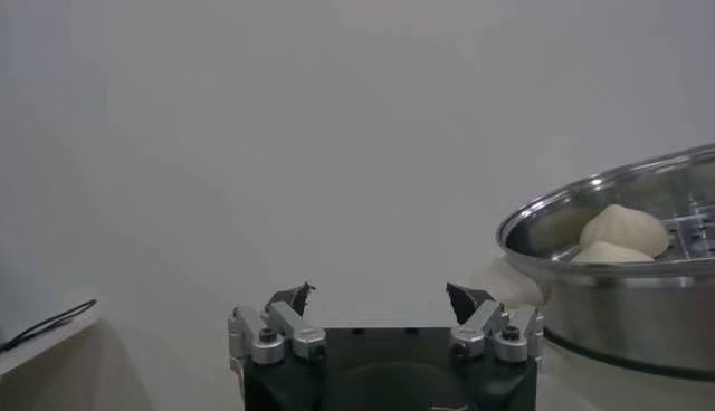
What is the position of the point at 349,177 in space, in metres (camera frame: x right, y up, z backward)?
(-0.016, 0.047, -0.577)

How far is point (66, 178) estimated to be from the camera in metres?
0.586

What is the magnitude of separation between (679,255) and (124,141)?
2.395ft

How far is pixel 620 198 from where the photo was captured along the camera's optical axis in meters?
0.414

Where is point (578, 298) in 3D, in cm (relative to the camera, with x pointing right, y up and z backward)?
(15.1, -6.3, -25.2)

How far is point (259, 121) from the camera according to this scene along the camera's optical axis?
22.18 inches

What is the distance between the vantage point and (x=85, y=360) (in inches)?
25.57

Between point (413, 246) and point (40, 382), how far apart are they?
71.4 cm

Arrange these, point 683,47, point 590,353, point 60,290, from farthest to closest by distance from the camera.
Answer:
1. point 60,290
2. point 683,47
3. point 590,353

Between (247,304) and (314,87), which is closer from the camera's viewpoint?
(314,87)

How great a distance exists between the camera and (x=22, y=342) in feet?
1.822

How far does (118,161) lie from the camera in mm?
579

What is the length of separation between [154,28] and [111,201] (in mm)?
279

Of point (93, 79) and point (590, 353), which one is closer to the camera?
point (590, 353)

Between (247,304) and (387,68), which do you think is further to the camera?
(247,304)

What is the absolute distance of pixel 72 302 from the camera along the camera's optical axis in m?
0.627

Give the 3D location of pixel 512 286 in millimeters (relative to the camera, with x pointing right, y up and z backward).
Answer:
(128, -66, -306)

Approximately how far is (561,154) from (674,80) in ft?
0.638

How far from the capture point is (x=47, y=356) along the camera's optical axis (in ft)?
2.131

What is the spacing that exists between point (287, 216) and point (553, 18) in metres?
0.497

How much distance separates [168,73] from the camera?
0.553 meters

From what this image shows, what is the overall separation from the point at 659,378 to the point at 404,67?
1.522ft

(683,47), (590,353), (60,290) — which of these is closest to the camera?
(590,353)
